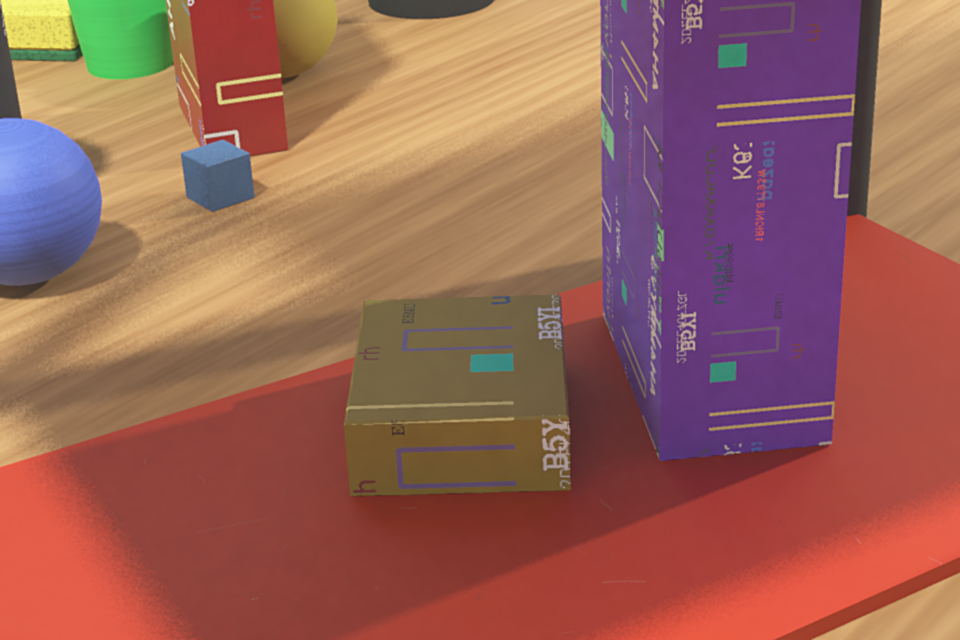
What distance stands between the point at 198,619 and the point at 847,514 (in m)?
0.195

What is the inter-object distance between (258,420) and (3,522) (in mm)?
92

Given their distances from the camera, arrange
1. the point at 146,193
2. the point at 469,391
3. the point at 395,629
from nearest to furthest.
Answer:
1. the point at 395,629
2. the point at 469,391
3. the point at 146,193

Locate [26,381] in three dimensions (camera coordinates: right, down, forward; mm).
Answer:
(-165, 22, 614)

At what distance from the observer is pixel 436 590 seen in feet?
1.585

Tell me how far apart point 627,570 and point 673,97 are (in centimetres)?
13.7

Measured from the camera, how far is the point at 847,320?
617mm

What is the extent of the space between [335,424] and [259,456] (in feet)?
0.098

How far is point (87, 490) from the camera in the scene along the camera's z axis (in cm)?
53.7

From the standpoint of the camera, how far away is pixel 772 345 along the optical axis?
0.522m

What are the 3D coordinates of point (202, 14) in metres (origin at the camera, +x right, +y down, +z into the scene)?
(-0.125, -0.138, 0.760)

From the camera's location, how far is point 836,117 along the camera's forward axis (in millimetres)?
489

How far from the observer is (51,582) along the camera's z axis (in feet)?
1.622

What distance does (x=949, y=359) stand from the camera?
0.588 m

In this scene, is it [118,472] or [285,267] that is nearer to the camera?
[118,472]

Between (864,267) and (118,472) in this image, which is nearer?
(118,472)

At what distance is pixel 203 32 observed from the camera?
76.4 centimetres

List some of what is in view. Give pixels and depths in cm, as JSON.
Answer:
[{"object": "box", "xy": [459, 397], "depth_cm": 52.5}]
